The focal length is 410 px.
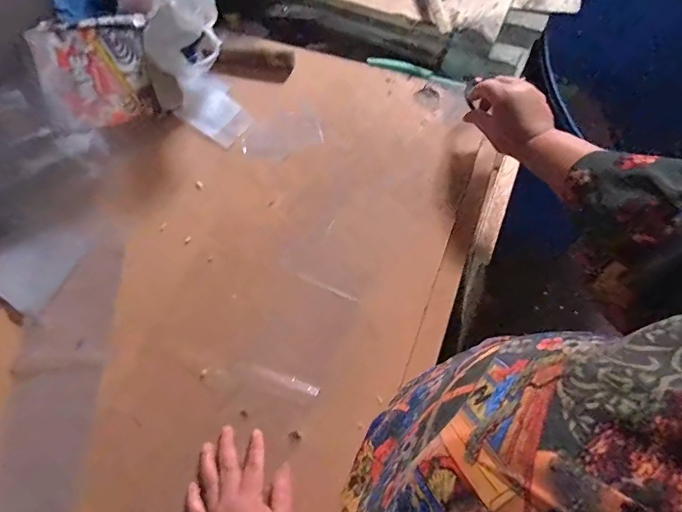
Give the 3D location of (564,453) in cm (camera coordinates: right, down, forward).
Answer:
(8.8, 7.8, 16.3)

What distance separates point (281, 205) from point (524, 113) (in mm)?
315

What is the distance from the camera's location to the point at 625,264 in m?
0.35

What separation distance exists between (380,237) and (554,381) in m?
0.36

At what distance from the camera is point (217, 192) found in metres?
0.57

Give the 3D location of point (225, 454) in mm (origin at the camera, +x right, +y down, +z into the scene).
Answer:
(-124, 212, 443)

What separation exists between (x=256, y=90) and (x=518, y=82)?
14.21 inches

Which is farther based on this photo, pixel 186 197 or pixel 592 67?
pixel 592 67

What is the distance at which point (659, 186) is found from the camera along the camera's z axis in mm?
340

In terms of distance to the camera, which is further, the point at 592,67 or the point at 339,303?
the point at 592,67

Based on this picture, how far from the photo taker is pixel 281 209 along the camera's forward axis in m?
0.56

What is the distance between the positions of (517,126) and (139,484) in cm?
57.5

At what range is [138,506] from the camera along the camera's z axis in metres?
0.44

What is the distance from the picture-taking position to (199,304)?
521 mm

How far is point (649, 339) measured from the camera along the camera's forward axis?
199 millimetres

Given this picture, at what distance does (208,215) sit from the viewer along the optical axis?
558 mm

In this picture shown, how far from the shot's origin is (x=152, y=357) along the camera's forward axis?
0.50m

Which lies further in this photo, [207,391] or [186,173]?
[186,173]

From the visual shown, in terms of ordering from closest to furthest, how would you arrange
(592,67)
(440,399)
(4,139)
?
(440,399), (4,139), (592,67)

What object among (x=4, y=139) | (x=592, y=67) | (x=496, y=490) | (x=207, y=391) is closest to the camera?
(x=496, y=490)

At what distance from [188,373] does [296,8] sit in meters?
0.57

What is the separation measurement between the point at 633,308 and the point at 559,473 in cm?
26.0

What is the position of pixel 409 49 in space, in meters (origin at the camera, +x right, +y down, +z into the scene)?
(0.106, -0.320, 0.643)
